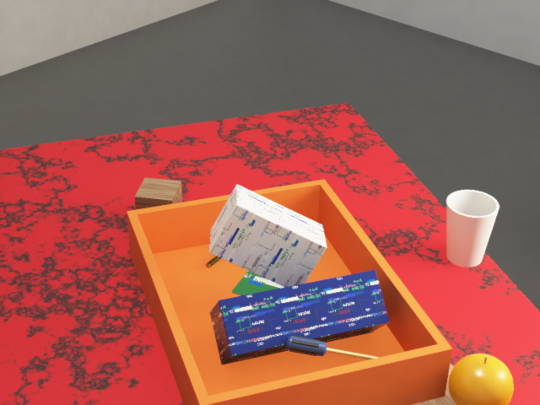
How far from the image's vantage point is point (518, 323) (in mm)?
1207

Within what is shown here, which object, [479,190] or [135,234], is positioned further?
[479,190]

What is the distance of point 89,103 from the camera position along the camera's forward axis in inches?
147.50

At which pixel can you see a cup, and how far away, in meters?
(469,229), 1.268 meters

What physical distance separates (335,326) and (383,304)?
69 millimetres

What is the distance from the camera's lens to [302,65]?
4.109 m

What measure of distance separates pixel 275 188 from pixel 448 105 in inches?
101.36

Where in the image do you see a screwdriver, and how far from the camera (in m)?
(317, 348), 1.066 m

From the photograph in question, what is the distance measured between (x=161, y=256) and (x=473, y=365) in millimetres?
490

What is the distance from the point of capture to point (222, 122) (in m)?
1.684

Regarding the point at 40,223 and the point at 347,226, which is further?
the point at 40,223

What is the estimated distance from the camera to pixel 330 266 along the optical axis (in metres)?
1.304

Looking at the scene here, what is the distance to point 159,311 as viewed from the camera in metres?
1.135

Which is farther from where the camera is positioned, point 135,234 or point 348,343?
point 135,234

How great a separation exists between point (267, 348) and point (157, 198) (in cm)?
36.2

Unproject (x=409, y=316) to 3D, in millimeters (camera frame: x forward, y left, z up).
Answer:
(1120, -172, -141)

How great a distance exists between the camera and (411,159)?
3389 mm

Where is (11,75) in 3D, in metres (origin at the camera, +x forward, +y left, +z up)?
(3.966, 1.126, 0.553)

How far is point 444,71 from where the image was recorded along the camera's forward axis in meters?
4.080
